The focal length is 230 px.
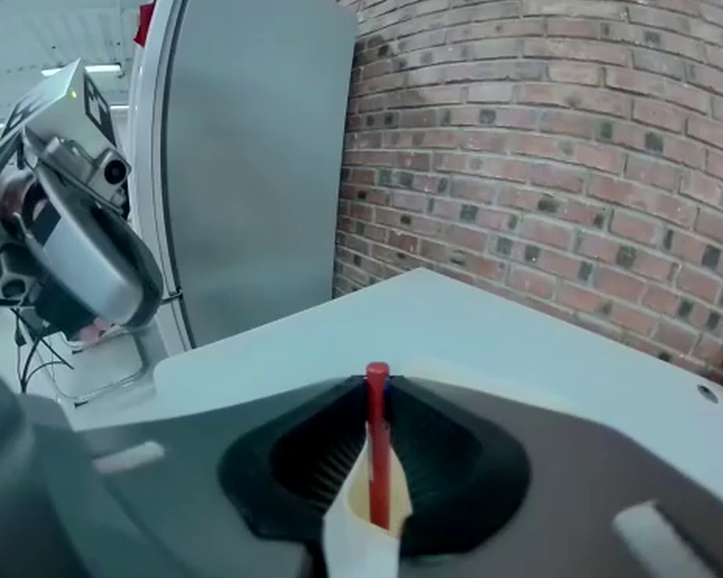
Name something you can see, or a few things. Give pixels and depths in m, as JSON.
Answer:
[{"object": "red pen", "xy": [377, 441], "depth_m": 0.114}]

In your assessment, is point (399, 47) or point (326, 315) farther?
point (399, 47)

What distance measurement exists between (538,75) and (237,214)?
75.8 cm

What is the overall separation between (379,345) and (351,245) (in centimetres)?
56.2

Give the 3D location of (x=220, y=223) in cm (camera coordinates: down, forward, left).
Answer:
(-14.7, 49.9, 33.5)

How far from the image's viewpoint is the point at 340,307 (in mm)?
412

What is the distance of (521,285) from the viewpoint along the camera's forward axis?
1.551 feet

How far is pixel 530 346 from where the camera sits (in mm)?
341

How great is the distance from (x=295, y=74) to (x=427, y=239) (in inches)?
22.36

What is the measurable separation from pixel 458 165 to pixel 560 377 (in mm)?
489

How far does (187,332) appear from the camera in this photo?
0.52 meters

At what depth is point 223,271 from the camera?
21.68 inches

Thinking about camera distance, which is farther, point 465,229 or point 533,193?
point 465,229

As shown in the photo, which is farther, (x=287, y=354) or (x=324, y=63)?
(x=324, y=63)

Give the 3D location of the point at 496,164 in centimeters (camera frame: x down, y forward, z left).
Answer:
(-27.4, 43.2, -30.2)

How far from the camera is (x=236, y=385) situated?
24.6 cm

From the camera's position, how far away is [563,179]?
0.35m

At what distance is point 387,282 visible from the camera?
51.6 centimetres
